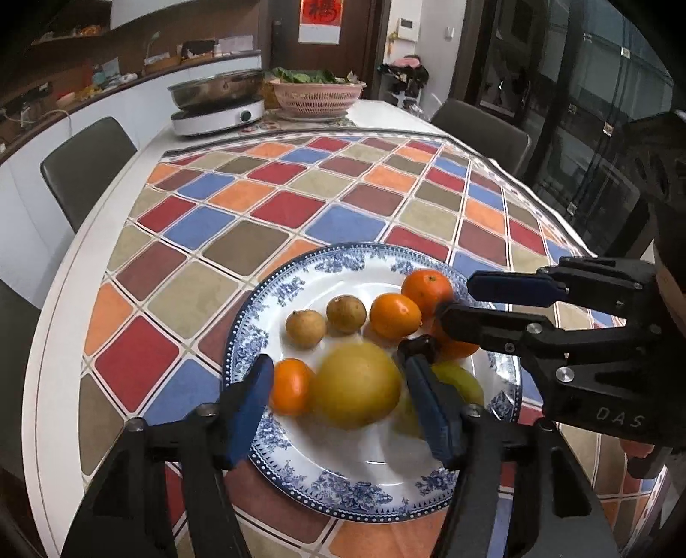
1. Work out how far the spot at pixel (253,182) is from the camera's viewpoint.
33.6 centimetres
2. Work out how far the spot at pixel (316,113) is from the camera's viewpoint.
53.2 centimetres
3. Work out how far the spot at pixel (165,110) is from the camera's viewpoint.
110.6 centimetres
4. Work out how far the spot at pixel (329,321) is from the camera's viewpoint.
19.5 centimetres
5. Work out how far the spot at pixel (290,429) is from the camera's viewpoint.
14.1 centimetres
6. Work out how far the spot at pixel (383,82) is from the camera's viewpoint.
164.7 centimetres
